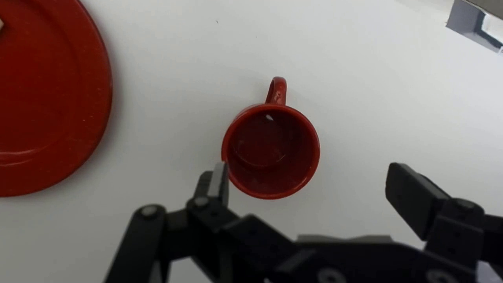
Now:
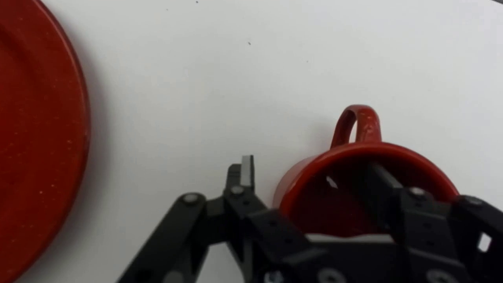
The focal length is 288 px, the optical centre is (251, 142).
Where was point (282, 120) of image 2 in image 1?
[238, 78]
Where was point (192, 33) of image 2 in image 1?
[177, 13]
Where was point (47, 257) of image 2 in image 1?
[90, 159]
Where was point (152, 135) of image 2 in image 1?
[152, 85]
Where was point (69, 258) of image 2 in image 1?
[104, 160]
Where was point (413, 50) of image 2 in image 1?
[328, 33]
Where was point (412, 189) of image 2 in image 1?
on the gripper
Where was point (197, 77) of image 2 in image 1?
[181, 46]
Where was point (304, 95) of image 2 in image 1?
[253, 61]
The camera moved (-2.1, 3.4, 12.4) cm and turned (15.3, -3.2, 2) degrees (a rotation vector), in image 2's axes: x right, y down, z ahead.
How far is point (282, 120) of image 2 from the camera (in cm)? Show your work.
Same point in image 1: (238, 78)
Lens distortion: small
Corrected for the turn = (238, 78) rotated by (-15.3, 3.2, -2) degrees = (253, 156)
Shift in y = 156 − 120 = 36 px
Pixels from centre = 156 − 142 = 14 px
Depth = (focal length × move down − pixels from centre × move ahead) / shift = (288 × 3.4 − 14 × 12.4) / 36 = (979.2 − 173.6) / 36 = 805.6 / 36 = 22.4 cm
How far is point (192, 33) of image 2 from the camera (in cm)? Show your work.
Same point in image 1: (177, 13)
Lens distortion: small
Corrected for the turn = (177, 13) rotated by (-15.3, 3.2, -2) degrees = (196, 100)
Shift in y = 100 − 33 = 67 px
Pixels from centre = 100 − 142 = -42 px
Depth = (focal length × move down − pixels from centre × move ahead) / shift = (288 × 3.4 − (-42) × 12.4) / 67 = (979.2 − (-520.8)) / 67 = 1500 / 67 = 22.4 cm
